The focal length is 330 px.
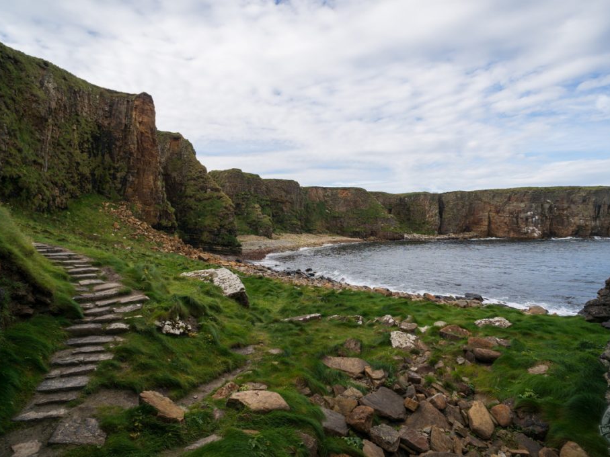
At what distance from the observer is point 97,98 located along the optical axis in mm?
34793

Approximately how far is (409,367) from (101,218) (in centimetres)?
2900

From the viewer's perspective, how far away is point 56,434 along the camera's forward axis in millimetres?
5006

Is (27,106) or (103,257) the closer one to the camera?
(103,257)

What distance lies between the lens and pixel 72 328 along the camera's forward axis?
801 centimetres

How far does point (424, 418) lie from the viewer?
6.93m

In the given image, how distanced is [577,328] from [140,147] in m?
41.2

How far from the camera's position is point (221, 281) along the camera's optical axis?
50.9ft

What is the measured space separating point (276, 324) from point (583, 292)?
3034 cm

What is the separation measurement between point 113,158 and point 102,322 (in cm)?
3243

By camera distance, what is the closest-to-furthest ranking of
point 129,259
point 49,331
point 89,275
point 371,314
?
1. point 49,331
2. point 89,275
3. point 371,314
4. point 129,259

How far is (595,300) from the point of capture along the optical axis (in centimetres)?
1400

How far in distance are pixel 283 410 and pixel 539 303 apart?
1039 inches

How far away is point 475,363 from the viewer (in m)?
9.51

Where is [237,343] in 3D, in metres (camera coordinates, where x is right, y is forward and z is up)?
(-2.02, 10.00, -3.45)

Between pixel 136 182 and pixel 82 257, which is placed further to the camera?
pixel 136 182

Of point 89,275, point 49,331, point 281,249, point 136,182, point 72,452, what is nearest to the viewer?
point 72,452

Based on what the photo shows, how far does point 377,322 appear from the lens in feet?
44.2

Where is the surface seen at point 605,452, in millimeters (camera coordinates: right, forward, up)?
(5243, 5794, -3914)

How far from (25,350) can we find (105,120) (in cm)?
3557

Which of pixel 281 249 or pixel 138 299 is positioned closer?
pixel 138 299

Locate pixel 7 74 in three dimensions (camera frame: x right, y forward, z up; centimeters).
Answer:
(-2174, 2445, 1127)

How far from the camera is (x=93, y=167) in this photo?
110ft
